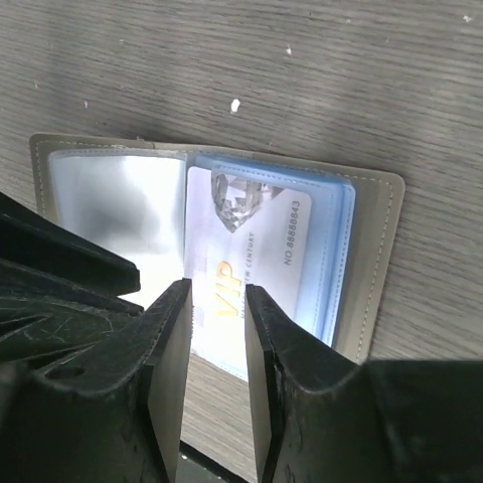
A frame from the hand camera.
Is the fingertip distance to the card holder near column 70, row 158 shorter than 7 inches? Yes
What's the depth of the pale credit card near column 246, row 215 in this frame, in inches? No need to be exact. 7
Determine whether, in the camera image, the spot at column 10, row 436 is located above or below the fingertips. Below
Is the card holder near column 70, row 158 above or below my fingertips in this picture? Above
